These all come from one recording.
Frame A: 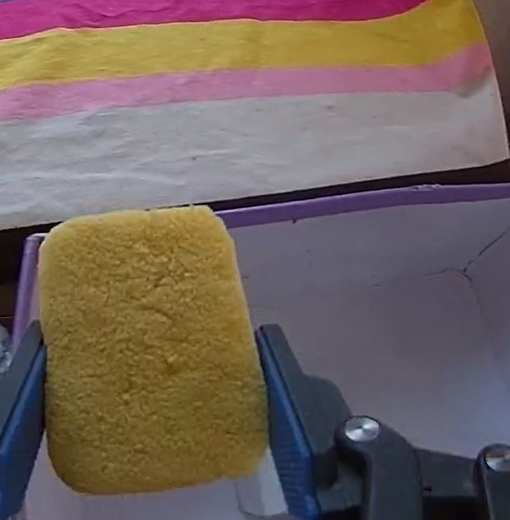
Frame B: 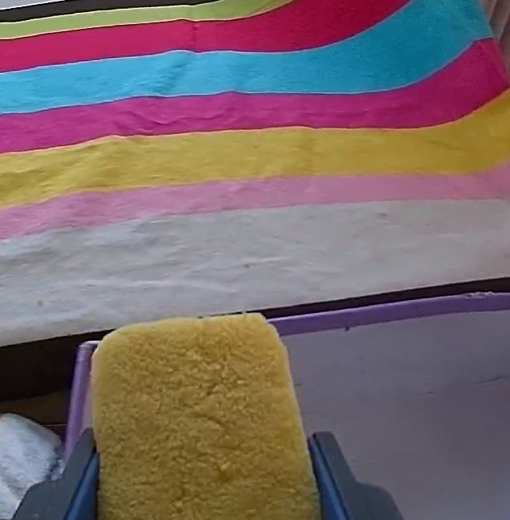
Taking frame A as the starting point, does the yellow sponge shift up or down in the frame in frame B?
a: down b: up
a

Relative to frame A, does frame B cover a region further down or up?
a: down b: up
b

